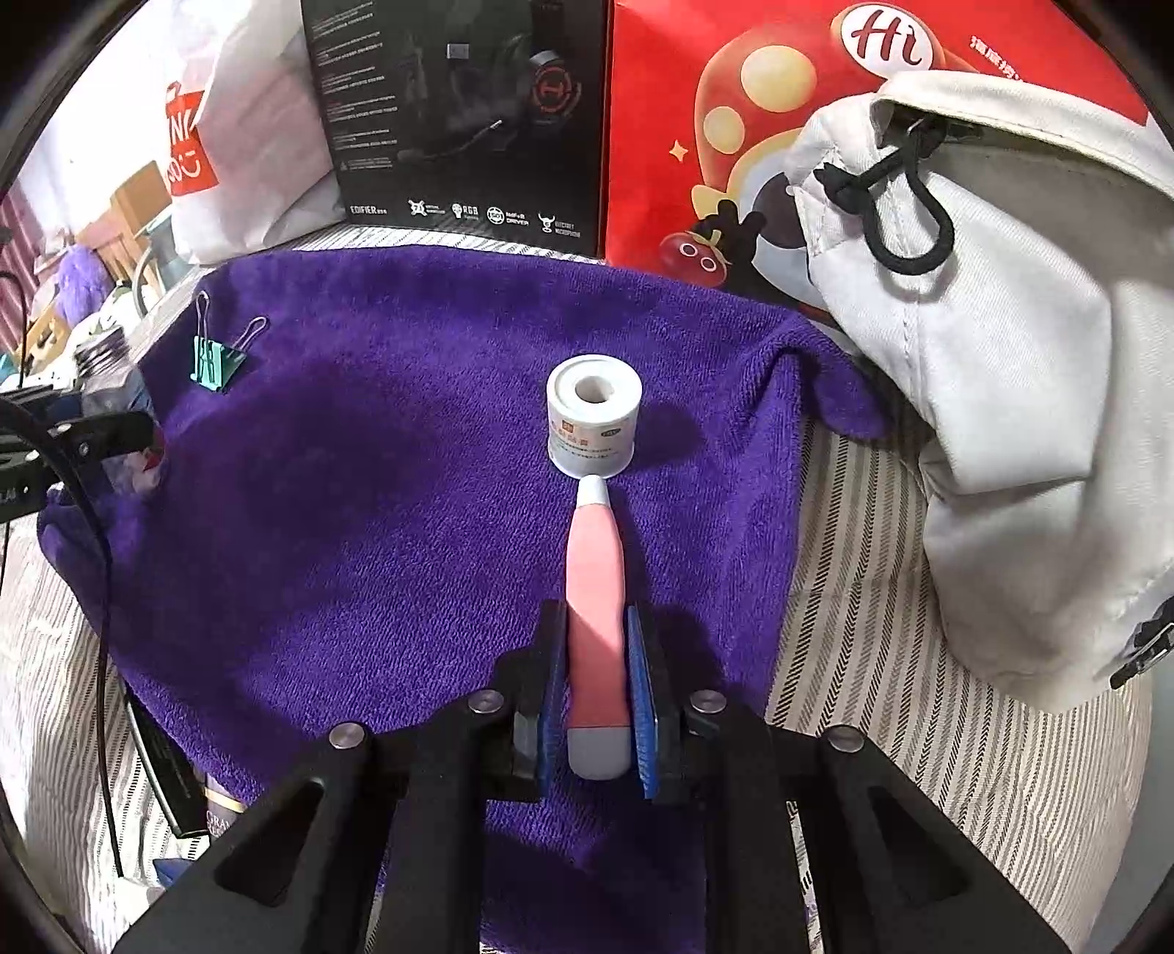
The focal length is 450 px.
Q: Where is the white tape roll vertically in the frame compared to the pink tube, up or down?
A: Up.
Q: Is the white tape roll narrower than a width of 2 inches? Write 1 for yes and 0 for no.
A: 1
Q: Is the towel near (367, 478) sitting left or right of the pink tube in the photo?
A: Left.
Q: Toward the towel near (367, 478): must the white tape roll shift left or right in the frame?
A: Left.
